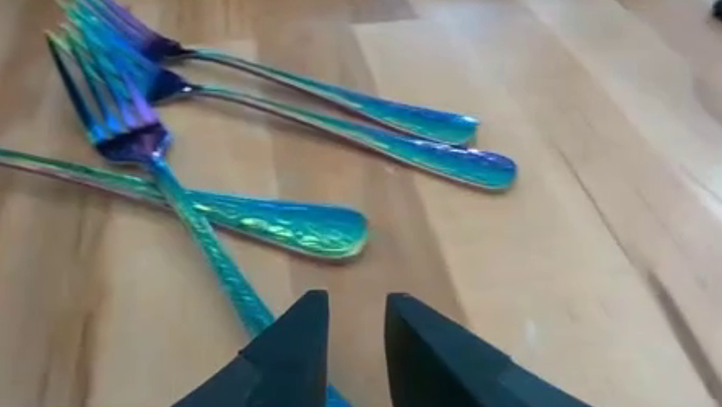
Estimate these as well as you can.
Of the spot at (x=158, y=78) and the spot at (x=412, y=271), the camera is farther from the spot at (x=158, y=78).
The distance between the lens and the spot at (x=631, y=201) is 7.1 inches.
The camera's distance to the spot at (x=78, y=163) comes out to 7.0 inches.
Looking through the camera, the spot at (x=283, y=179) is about 7.0 inches away.
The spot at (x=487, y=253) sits 6.4 inches from the camera.
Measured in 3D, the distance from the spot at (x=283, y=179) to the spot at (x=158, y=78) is 3.0 inches.
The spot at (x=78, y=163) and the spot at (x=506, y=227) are 5.8 inches apart.
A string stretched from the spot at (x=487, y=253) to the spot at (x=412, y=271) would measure 1.0 inches.
